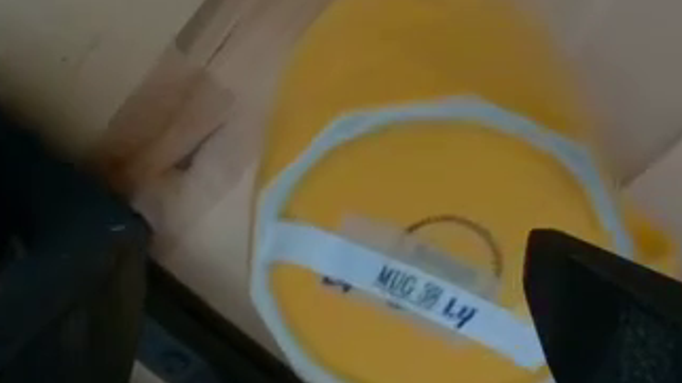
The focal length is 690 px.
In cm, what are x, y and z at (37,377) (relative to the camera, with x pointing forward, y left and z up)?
(6.9, 3.1, -1.9)

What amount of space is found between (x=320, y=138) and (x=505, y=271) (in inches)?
1.71

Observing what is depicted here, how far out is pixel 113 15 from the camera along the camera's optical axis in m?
0.214

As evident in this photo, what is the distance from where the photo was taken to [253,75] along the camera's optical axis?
8.66 inches

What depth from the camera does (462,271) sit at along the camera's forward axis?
134mm

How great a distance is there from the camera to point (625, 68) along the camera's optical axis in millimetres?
216

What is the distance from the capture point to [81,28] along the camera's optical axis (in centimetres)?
21.6

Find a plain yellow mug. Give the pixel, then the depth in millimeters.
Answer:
(416, 254), 134 millimeters

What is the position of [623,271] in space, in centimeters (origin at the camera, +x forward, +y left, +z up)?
(9.1, -3.6, -1.0)

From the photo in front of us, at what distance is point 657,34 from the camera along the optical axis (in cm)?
21.2

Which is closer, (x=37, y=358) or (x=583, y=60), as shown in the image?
(x=37, y=358)

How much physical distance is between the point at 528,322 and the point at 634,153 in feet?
0.376

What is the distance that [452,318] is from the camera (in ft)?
0.453

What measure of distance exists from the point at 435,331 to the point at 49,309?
8.4cm

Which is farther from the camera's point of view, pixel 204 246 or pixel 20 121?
pixel 204 246

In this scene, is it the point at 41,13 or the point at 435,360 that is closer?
the point at 435,360

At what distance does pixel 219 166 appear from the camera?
23.4 cm

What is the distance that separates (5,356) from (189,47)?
167 millimetres
